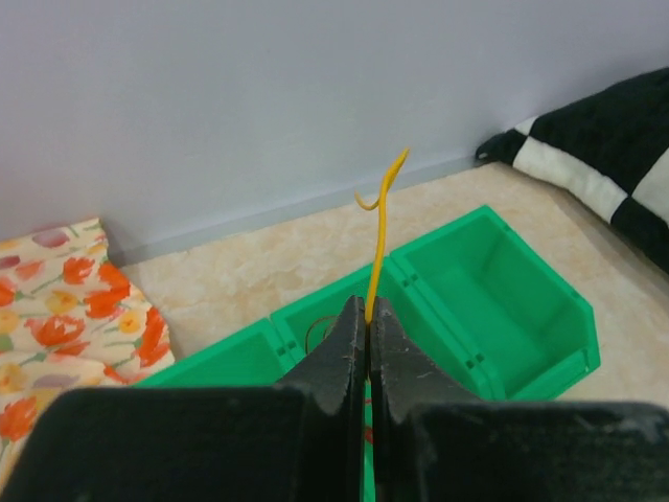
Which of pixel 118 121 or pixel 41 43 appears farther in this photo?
pixel 118 121

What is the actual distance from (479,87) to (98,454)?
57.4 cm

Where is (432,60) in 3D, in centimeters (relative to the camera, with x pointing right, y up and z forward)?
(10.6, 20.7, 48.1)

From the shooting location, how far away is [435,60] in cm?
48.3

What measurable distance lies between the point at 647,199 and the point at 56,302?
2.025ft

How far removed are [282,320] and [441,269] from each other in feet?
0.629

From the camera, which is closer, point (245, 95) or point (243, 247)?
point (245, 95)

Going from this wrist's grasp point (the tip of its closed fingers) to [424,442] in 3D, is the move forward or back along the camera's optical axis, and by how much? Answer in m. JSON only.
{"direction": "back", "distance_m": 0.116}

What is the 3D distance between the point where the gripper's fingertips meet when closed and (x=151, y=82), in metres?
0.350

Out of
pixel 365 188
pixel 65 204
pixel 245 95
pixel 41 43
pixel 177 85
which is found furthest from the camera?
pixel 365 188

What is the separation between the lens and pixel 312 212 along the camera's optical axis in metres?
0.564

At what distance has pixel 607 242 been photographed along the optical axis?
0.511 metres

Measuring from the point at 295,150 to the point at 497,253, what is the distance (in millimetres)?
248

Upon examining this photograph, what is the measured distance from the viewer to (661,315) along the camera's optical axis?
0.453 metres

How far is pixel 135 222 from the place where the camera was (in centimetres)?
51.9

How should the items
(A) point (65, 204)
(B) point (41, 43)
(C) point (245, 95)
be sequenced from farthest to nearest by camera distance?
(A) point (65, 204) → (C) point (245, 95) → (B) point (41, 43)

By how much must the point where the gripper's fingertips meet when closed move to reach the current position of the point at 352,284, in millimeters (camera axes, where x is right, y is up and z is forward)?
(5, -11, 251)

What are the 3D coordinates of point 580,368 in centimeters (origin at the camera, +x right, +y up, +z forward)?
(22.1, -10.6, 38.7)

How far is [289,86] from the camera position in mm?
450

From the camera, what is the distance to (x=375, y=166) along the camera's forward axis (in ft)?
1.893

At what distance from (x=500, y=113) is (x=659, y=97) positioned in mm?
186

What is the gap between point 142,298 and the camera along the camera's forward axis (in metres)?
0.482

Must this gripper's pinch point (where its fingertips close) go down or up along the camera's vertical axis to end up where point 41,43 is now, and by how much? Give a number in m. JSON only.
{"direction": "up", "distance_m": 0.176}

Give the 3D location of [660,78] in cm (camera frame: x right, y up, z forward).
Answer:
(34.3, 18.2, 44.6)

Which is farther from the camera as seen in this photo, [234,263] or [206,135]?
[234,263]

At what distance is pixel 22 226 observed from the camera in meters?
0.475
